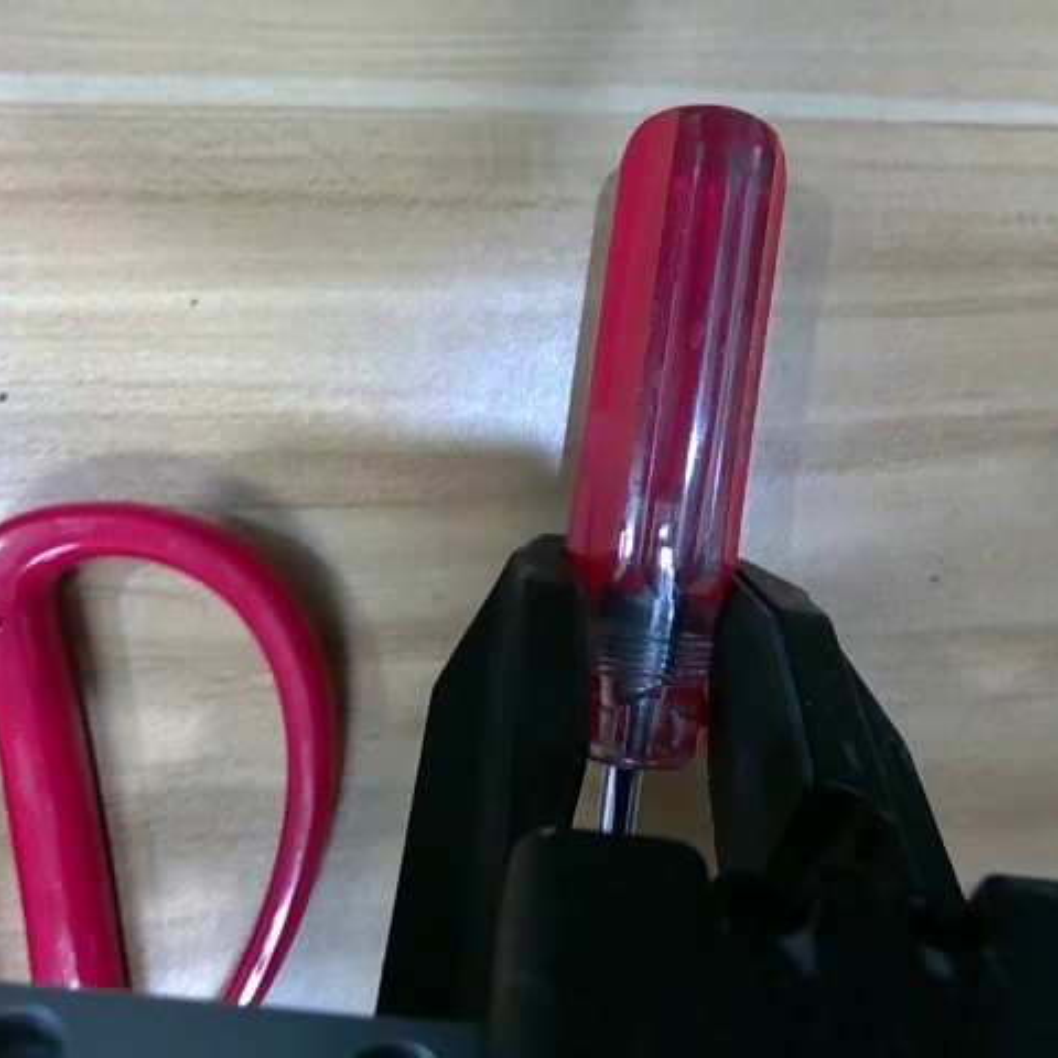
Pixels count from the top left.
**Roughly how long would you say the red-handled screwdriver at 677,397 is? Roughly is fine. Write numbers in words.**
seventy-eight millimetres

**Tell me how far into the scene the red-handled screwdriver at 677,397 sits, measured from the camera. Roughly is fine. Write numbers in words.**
one hundred three millimetres

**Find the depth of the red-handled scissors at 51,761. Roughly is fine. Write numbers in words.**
one hundred eleven millimetres

